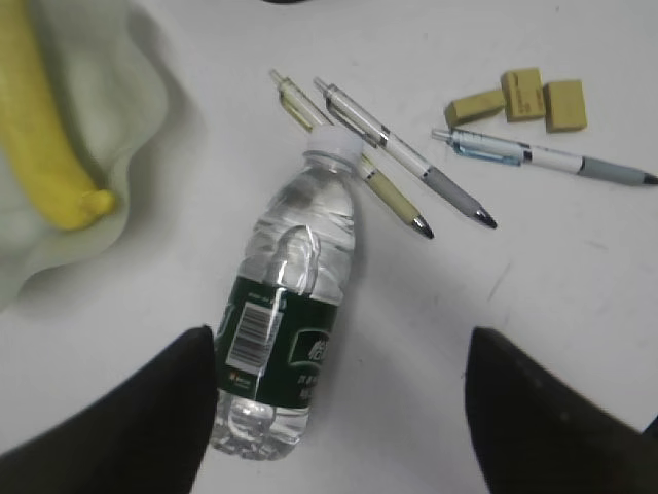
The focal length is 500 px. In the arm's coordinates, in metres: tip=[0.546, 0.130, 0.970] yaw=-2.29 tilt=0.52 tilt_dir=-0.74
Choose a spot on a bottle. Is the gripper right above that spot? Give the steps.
Bottle: pixel (288, 328)
Where the gripper would land: (331, 337)
Offset right in the image ≈ -0.022 m
Offset up in the image ≈ 0.005 m
Image right, in the arm's axes = (cos(yaw), sin(yaw)) = (cos(-2.29), sin(-2.29)) = (-0.659, -0.752)
Image up, in the arm's axes = (-sin(yaw), cos(yaw)) = (0.752, -0.659)
Move = offset right · image right + offset up · image up = -0.022 · (-0.659, -0.752) + 0.005 · (0.752, -0.659) = (0.018, 0.013) m
New position = tip + move = (0.546, 0.130) + (0.018, 0.013) = (0.564, 0.143) m
Length of the move = √(0.018² + 0.013²) = 0.022 m
Lined up (within 0.02 m)? 0.022 ≥ 0.02, so no
